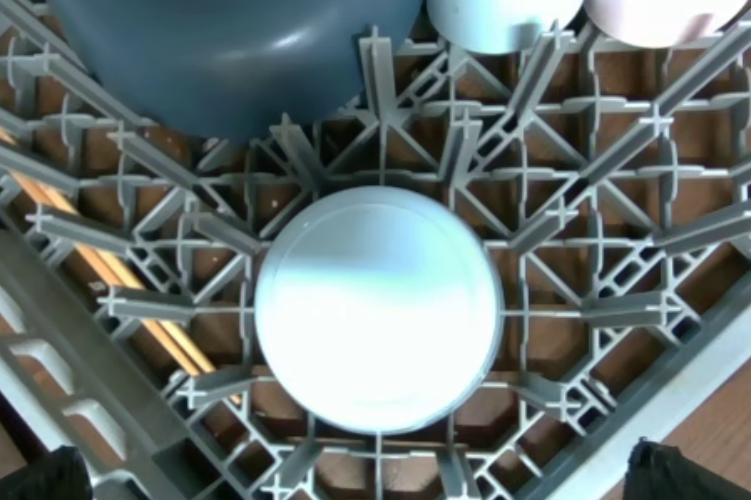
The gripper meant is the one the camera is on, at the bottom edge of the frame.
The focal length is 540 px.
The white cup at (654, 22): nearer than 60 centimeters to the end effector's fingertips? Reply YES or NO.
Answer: YES
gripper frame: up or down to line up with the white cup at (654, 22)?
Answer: up
